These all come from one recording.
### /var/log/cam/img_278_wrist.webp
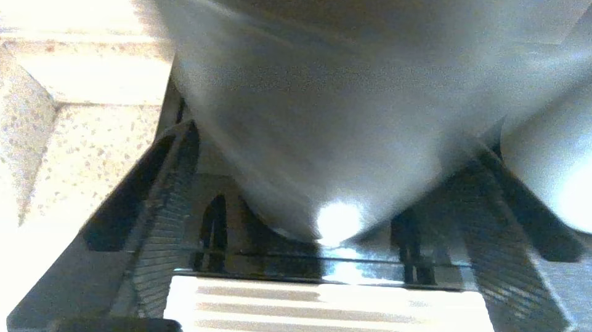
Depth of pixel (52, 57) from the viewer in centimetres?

20.4 cm

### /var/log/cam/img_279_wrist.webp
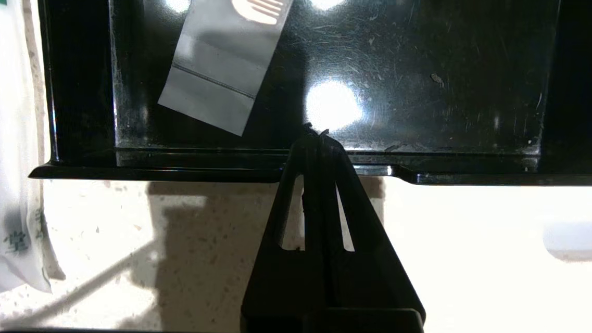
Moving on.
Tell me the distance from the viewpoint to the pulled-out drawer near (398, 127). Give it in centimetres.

16.1 cm

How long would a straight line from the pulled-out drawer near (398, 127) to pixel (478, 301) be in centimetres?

10.3 cm

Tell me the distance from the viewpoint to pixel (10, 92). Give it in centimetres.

14.7 cm

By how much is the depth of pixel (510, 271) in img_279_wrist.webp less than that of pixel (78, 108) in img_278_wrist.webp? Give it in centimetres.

5.4 cm

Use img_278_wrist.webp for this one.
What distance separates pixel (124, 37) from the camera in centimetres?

19.5 cm

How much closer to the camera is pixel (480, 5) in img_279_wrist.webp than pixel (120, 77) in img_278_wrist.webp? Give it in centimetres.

6.4 cm

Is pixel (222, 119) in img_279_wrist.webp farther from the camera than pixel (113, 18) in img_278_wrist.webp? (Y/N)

N

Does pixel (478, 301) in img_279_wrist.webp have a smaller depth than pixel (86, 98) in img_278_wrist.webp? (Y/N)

Y

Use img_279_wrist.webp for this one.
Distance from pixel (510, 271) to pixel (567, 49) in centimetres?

11.0 cm

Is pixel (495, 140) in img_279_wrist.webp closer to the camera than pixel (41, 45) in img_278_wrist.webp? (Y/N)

Y

